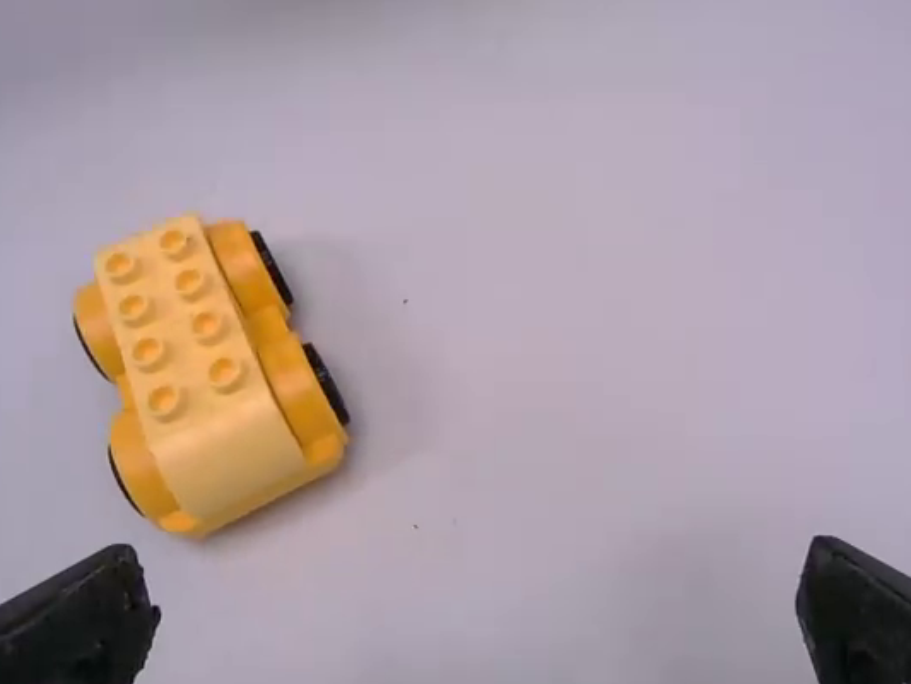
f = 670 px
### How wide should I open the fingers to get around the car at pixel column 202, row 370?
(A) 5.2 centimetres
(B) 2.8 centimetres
A

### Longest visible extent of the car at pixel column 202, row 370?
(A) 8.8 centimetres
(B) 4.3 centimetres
A

